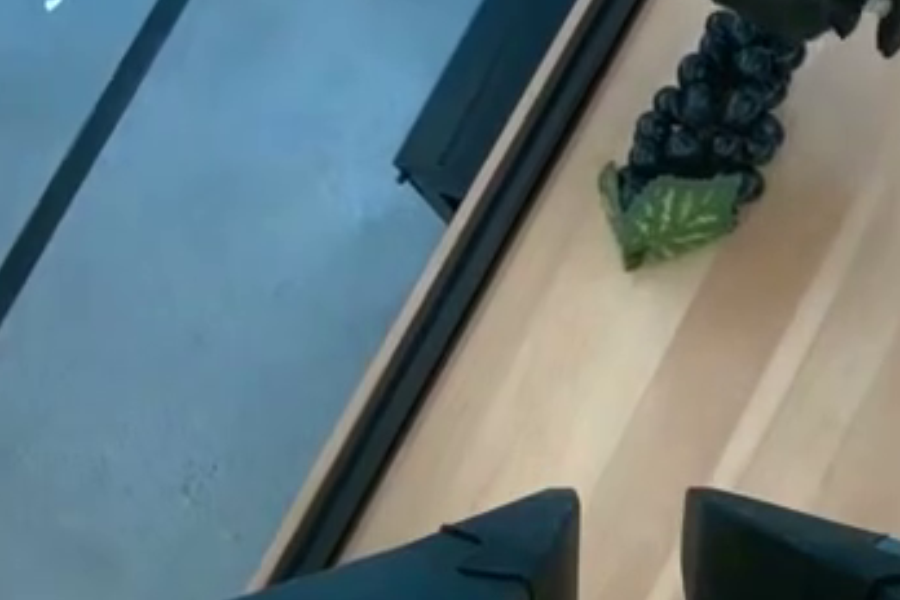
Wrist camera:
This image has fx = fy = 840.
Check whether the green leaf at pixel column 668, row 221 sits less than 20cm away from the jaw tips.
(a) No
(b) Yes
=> (a)
